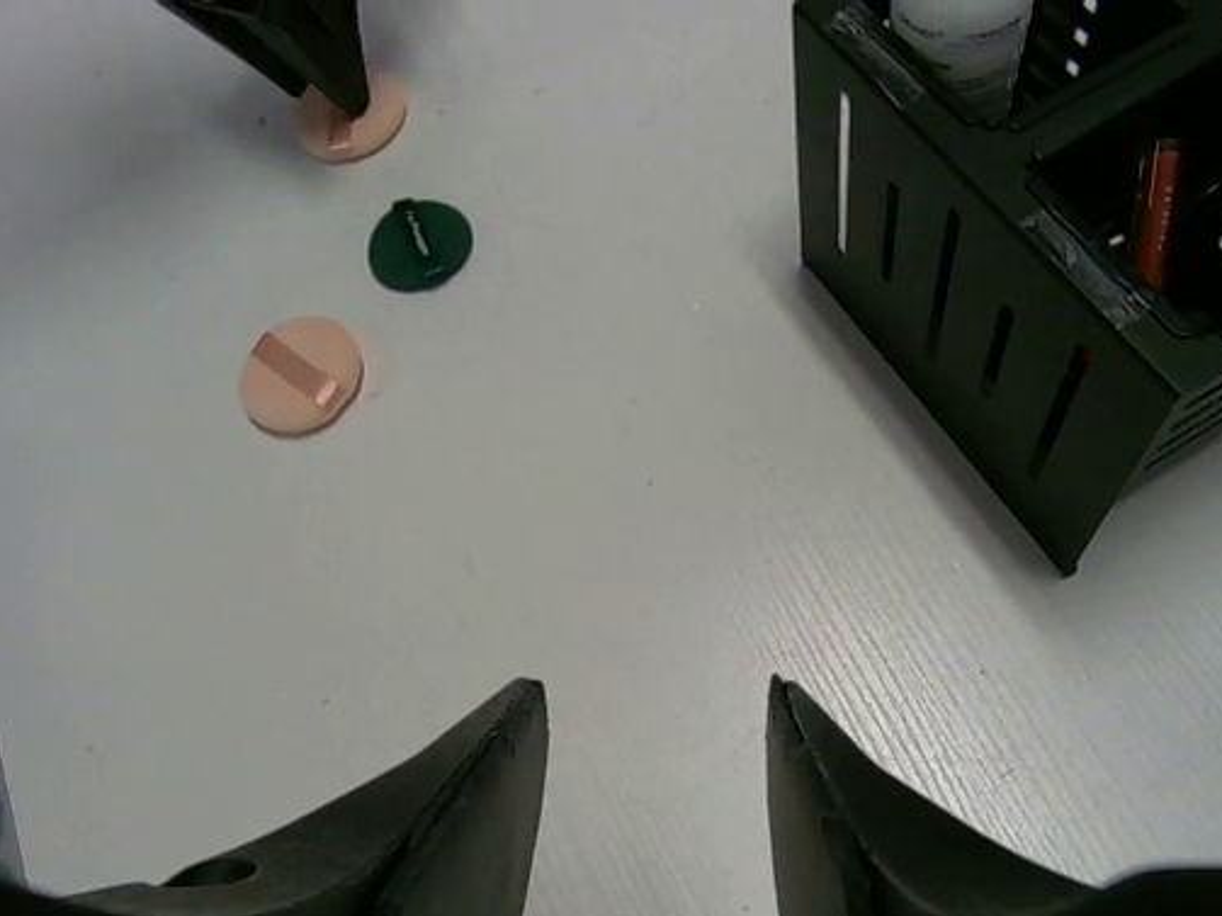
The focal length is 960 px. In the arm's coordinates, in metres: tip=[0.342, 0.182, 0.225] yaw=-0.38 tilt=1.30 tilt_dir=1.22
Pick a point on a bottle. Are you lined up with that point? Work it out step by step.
Bottle: at (963, 49)
Spot straight below the gripper: (734, 877)
Offset right in the image: about 0.081 m
Offset up in the image: about 0.232 m
Image right, in the arm's axes = (cos(yaw), sin(yaw)) = (cos(-0.38), sin(-0.38)) = (0.929, -0.371)
Image up, in the arm's axes = (-sin(yaw), cos(yaw)) = (0.371, 0.929)
Move = offset right * image right + offset up * image up = 0.081 * (0.929, -0.371) + 0.232 * (0.371, 0.929) = (0.161, 0.185) m
Target = tip + move = (0.342, 0.182) + (0.161, 0.185) = (0.503, 0.367) m
Distance to move = sqrt(0.161^2 + 0.185^2) = 0.245 m
Lined up (within 0.02 m)? 0.245 >= 0.02, so no
